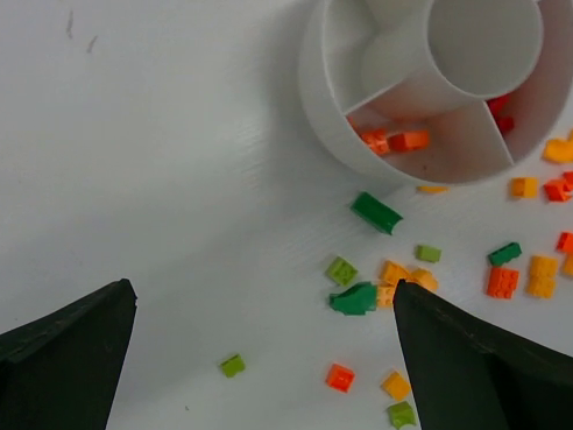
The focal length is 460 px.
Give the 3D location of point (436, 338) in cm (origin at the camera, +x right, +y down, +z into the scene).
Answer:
(3.6, 3.0, 10.9)

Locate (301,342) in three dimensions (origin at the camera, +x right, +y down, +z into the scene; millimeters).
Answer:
(11, 95, 340)

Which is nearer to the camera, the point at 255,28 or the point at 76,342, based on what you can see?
the point at 76,342

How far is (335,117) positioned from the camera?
0.808 feet

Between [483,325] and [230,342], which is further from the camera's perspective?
[230,342]

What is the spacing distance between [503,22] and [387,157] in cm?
10.4

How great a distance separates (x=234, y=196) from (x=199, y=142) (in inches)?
1.73

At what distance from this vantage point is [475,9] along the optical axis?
253 mm

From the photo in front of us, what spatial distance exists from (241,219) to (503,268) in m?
0.213

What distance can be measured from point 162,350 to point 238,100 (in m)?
0.184

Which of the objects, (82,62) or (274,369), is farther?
(274,369)

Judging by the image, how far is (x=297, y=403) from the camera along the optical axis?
343 millimetres

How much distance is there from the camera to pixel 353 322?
346 mm

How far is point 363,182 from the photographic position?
13.36 inches

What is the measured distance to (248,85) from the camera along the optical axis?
320 millimetres

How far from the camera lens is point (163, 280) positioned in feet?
1.046

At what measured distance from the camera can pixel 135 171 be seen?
31.1 centimetres

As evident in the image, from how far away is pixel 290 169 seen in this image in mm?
329

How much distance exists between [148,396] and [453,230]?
10.27 inches

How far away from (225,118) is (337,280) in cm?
14.0

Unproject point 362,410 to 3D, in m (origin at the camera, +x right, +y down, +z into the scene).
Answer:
(0.060, 0.154, 0.353)
